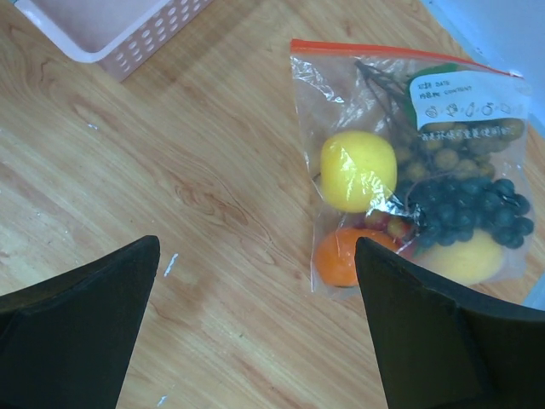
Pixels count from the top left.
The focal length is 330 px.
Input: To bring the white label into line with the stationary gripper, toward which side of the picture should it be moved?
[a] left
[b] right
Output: [a] left
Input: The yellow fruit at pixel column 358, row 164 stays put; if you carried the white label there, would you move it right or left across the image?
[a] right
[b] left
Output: [b] left
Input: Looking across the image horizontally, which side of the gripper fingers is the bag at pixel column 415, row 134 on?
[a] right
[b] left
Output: [a] right
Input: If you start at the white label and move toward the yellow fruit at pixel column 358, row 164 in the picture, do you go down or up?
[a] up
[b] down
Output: [b] down
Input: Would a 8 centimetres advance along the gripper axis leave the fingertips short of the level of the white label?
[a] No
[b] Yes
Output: [b] Yes
